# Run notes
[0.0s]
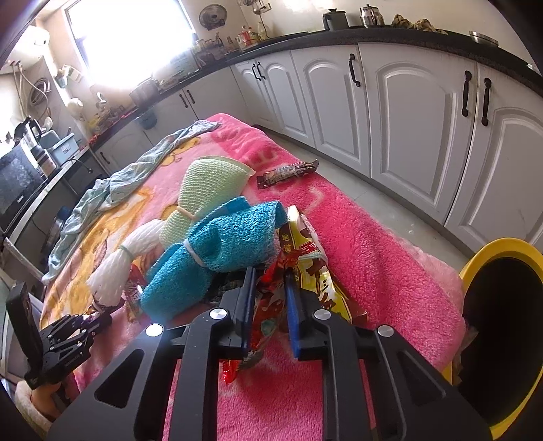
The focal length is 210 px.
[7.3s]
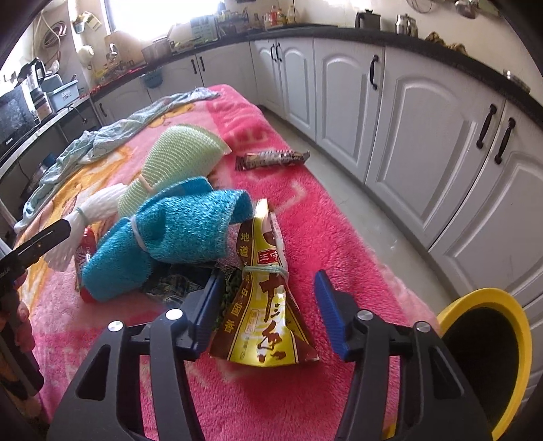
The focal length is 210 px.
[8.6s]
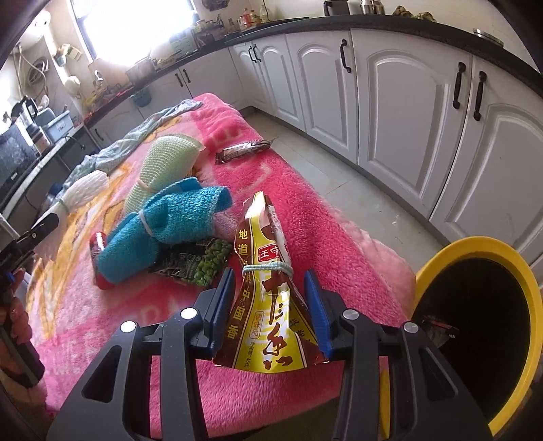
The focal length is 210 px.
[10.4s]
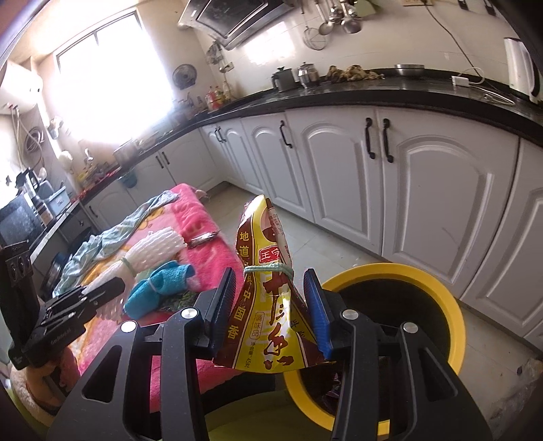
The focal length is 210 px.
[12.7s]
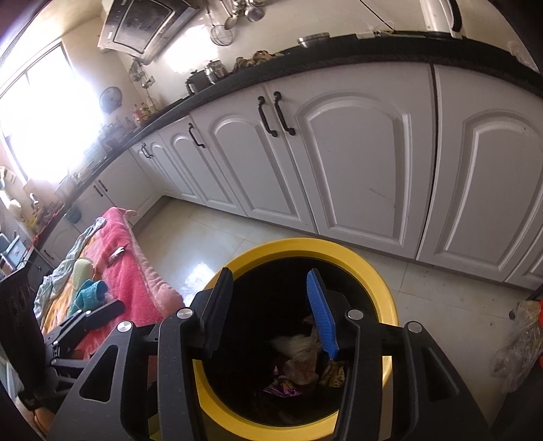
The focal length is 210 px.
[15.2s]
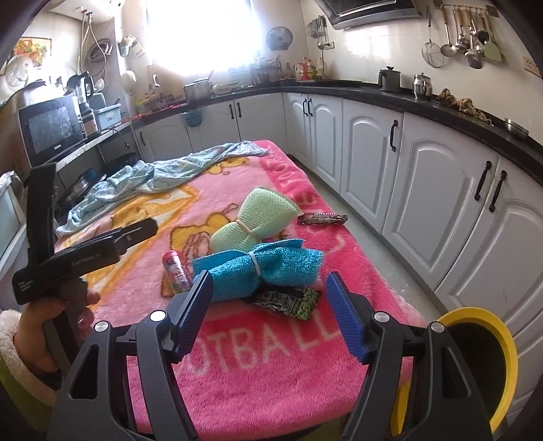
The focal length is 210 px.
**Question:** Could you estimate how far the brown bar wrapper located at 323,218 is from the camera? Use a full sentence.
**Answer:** In camera coordinates, the brown bar wrapper located at 323,218 has a depth of 33.5 cm.

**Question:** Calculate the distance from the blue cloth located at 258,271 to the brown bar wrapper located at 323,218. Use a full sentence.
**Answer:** A string stretched from the blue cloth located at 258,271 to the brown bar wrapper located at 323,218 would measure 15.5 cm.

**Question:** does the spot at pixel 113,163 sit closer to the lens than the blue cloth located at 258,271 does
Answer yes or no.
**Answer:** no

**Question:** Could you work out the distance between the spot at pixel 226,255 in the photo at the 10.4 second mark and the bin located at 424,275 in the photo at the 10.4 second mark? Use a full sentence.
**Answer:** Measured in 3D, the distance from the spot at pixel 226,255 in the photo at the 10.4 second mark to the bin located at 424,275 in the photo at the 10.4 second mark is 34.9 cm.

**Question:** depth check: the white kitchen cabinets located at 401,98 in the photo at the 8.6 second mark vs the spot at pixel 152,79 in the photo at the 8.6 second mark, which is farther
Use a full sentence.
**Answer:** Between the spot at pixel 152,79 in the photo at the 8.6 second mark and the white kitchen cabinets located at 401,98 in the photo at the 8.6 second mark, the one that lies farther from the camera is the spot at pixel 152,79 in the photo at the 8.6 second mark.

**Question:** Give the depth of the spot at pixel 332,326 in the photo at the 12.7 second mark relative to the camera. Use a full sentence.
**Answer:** Seen from the camera, the spot at pixel 332,326 in the photo at the 12.7 second mark lies at a depth of 7.3 cm.

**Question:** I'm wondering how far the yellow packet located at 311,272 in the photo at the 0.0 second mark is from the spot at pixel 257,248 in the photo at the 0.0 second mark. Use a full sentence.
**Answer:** The spot at pixel 257,248 in the photo at the 0.0 second mark and the yellow packet located at 311,272 in the photo at the 0.0 second mark are 4.4 cm apart.

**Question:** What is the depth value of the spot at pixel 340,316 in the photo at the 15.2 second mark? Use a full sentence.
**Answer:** Relative to the camera, the spot at pixel 340,316 in the photo at the 15.2 second mark sits at a depth of 9.1 cm.

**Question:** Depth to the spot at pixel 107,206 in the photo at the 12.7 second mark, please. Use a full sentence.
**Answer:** The camera depth at the spot at pixel 107,206 in the photo at the 12.7 second mark is 139.8 cm.

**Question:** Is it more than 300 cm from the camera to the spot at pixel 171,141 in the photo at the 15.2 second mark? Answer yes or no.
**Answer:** no

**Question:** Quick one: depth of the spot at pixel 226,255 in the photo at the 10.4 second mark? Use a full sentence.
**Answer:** Along the camera's viewing axis, the spot at pixel 226,255 in the photo at the 10.4 second mark is 37.7 cm out.

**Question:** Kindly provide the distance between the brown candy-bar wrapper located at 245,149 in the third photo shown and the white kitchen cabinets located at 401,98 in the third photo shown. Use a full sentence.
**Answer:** The 3D distance between the brown candy-bar wrapper located at 245,149 in the third photo shown and the white kitchen cabinets located at 401,98 in the third photo shown comes to 52.9 cm.

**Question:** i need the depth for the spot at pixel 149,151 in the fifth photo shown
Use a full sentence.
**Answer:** The spot at pixel 149,151 in the fifth photo shown lies at roughly 123.9 cm from the camera.

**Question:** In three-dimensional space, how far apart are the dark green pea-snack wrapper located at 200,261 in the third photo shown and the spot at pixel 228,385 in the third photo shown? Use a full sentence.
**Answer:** From the dark green pea-snack wrapper located at 200,261 in the third photo shown to the spot at pixel 228,385 in the third photo shown it is 9.9 cm.

